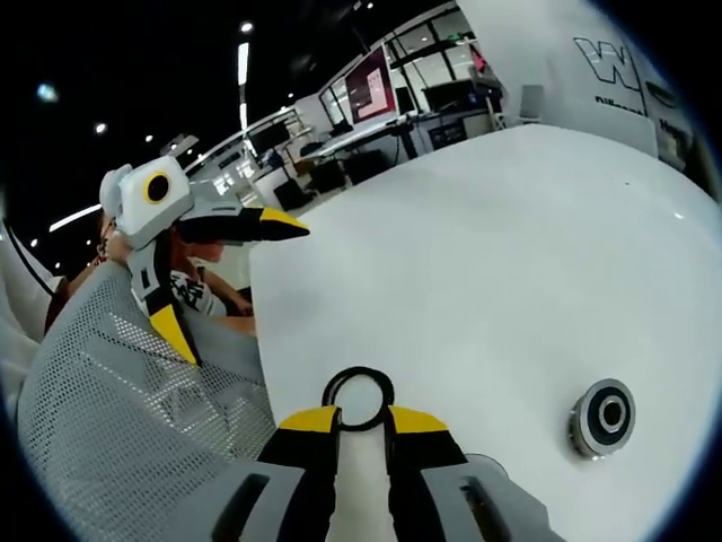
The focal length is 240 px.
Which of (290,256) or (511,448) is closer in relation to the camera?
(511,448)

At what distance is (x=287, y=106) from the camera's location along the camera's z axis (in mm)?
3871

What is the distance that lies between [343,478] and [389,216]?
30.2cm

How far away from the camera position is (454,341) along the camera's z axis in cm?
14.8

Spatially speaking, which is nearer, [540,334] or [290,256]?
[540,334]

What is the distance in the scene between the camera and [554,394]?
0.304 ft

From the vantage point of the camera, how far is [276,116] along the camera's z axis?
12.930ft

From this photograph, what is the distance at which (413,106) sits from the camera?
84.01 inches

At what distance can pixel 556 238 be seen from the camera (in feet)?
0.564

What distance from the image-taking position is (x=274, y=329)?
22.7 centimetres

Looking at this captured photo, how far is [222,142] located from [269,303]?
564.6cm

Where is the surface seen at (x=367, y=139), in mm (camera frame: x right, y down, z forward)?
(11, -420, 565)

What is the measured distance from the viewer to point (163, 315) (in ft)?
0.444

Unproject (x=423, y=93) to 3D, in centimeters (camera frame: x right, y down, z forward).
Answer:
(87.7, -288.2, 249.8)

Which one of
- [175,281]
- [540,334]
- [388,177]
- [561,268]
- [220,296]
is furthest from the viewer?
[220,296]

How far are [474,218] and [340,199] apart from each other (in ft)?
0.988

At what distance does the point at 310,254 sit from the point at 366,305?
0.483 feet
